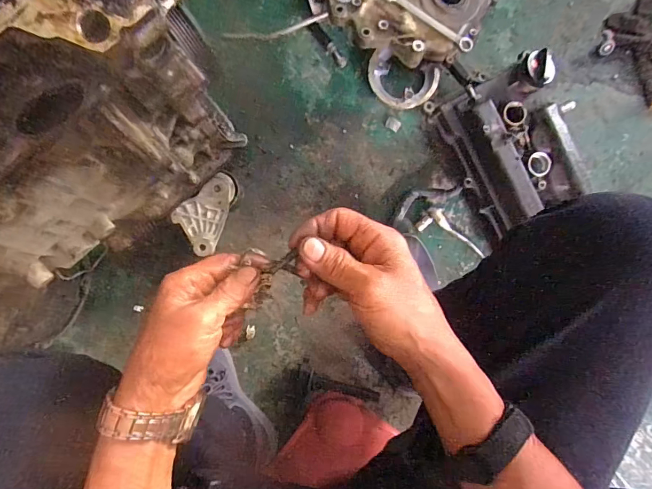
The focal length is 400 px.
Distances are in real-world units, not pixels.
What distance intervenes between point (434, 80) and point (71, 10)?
1.909 feet

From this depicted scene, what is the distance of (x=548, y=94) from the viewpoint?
2.337 feet

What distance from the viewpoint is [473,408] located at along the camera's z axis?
0.892 ft

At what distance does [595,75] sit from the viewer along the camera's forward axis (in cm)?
70.7

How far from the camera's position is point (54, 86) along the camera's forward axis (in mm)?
236

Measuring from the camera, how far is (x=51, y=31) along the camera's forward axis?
183 millimetres

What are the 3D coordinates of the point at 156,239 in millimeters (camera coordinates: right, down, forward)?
(-281, -6, 664)

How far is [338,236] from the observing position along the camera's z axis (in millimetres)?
286

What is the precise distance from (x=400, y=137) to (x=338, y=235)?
46.5 centimetres

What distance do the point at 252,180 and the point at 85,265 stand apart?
297 millimetres

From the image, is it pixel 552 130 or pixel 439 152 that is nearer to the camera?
pixel 552 130

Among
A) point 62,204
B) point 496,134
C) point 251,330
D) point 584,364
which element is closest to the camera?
point 584,364

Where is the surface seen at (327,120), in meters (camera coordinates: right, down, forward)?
(0.001, -0.212, 0.706)

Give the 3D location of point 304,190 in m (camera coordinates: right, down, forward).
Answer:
(-0.038, -0.092, 0.696)

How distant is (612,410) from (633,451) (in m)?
0.571

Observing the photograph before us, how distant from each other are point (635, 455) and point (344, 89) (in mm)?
827

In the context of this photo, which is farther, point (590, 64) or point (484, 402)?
point (590, 64)

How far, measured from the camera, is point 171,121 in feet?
1.423

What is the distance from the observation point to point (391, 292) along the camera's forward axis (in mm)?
256

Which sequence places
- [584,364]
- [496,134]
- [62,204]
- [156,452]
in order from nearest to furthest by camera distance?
1. [156,452]
2. [584,364]
3. [62,204]
4. [496,134]

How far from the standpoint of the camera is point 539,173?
62.2 centimetres

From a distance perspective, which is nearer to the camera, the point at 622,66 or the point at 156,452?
the point at 156,452

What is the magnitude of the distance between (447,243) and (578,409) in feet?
1.314
